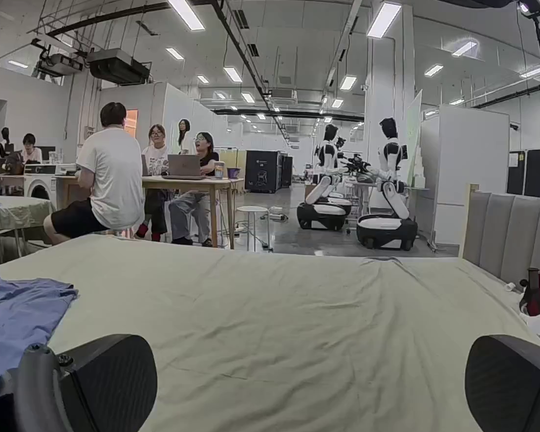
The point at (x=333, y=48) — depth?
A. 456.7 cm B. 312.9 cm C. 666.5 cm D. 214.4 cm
C

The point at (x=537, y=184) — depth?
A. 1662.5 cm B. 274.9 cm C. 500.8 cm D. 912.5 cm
B

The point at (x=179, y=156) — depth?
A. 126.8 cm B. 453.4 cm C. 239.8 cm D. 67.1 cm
C

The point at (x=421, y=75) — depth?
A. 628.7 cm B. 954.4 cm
A

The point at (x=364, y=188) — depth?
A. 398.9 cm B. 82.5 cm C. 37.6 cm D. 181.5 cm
A

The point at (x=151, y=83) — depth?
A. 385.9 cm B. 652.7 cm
B

